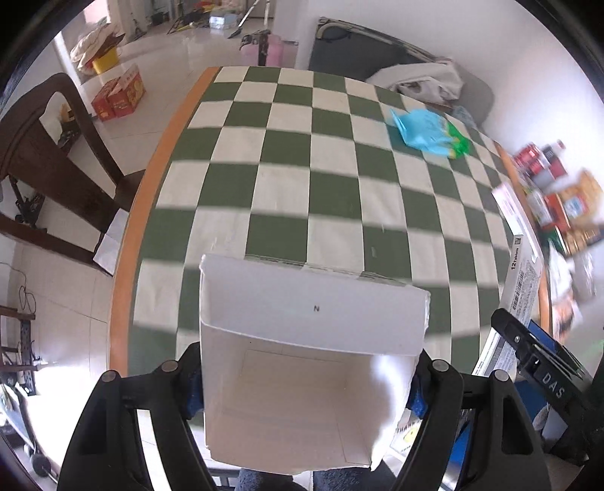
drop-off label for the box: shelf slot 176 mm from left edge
Who is nearer to the camera, the table at <242, 181> or the surface at <181, 331>?
The surface at <181, 331>, by the look of it.
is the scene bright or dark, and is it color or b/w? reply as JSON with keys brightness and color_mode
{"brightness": "bright", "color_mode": "color"}
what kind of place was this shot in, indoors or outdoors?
indoors, in a room
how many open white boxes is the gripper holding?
one
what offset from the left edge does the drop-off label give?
176 mm
